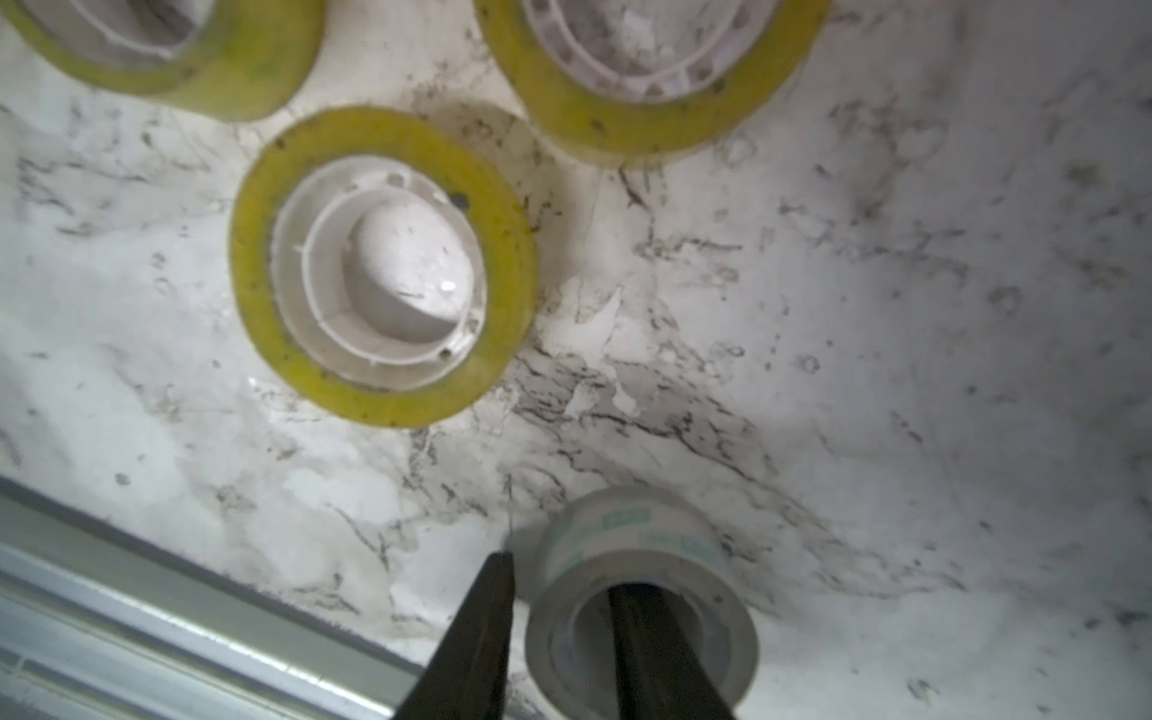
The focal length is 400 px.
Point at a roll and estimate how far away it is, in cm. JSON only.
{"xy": [381, 251], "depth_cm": 8.2}
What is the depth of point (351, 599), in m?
0.105
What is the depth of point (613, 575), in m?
0.076
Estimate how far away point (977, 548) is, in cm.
9.0
